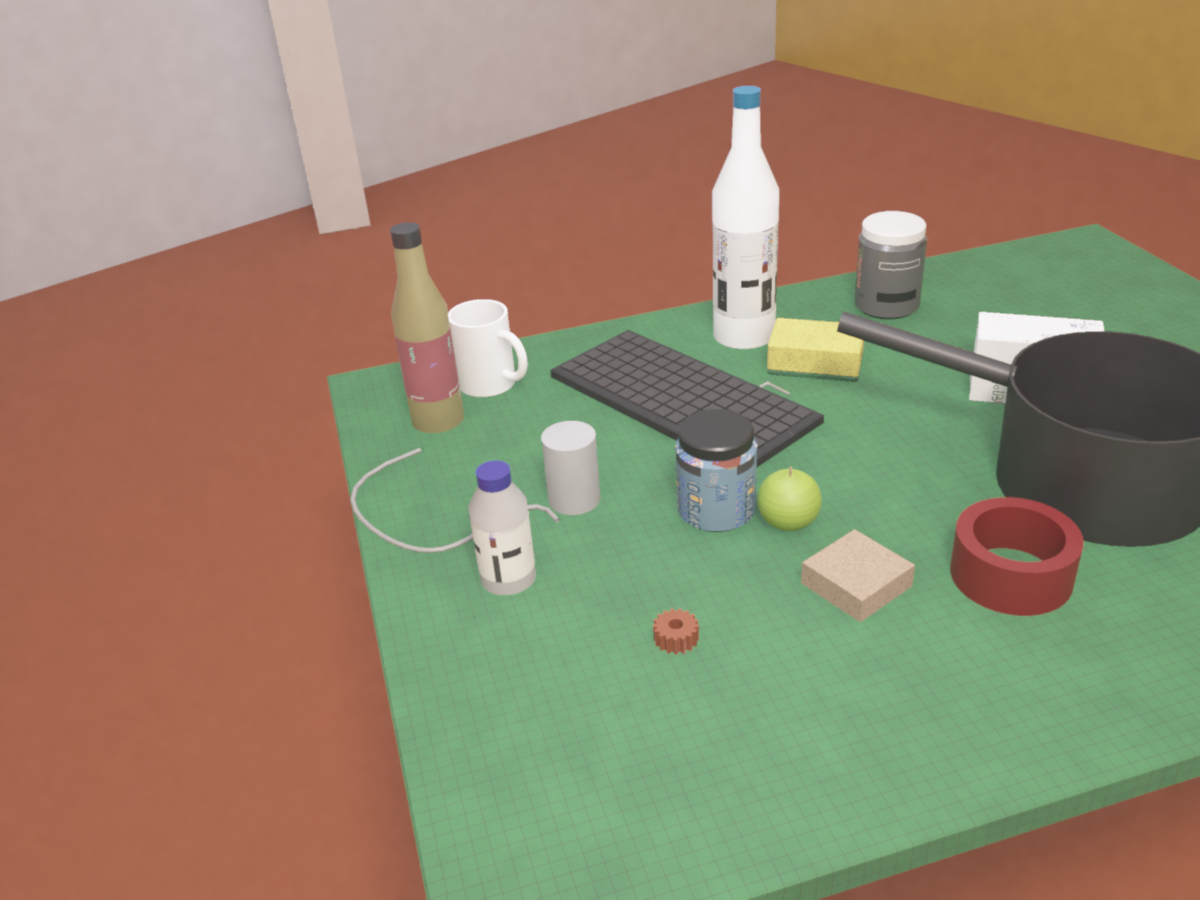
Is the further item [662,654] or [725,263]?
[725,263]

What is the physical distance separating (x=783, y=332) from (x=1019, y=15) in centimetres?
294.8

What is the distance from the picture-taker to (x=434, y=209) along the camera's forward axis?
3452 mm

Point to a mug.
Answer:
(485, 348)

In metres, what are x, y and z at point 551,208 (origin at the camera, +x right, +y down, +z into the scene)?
(-0.149, -0.741, 3.397)

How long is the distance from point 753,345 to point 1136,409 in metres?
0.430

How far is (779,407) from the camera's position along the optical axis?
1201mm

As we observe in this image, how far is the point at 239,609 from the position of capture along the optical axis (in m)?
1.950

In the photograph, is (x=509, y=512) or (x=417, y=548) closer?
(x=509, y=512)

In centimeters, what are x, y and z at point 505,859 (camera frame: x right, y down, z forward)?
(-6.6, 28.6, 77.3)

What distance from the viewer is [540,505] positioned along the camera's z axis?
1.103 meters

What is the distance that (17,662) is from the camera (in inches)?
73.79

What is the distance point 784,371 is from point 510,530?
463 millimetres

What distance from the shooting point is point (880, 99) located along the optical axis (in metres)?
4.066

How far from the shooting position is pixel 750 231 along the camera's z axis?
4.137ft

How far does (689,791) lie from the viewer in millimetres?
810

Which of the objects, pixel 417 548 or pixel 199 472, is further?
pixel 199 472

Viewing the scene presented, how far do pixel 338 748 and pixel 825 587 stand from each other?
3.222ft
